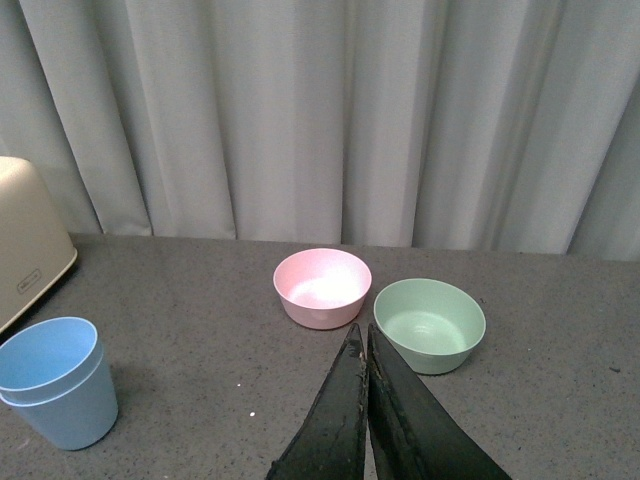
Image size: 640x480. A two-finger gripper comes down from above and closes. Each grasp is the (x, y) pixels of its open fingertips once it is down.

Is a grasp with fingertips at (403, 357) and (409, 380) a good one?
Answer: Yes

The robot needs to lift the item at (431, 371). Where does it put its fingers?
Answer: [[431, 351], [450, 392]]

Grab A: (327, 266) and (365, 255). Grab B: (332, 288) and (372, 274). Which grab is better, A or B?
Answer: B

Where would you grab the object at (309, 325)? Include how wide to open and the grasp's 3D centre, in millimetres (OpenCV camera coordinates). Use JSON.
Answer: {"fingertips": [[258, 303], [302, 295]], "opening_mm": 56, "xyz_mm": [-49, 68, 498]}

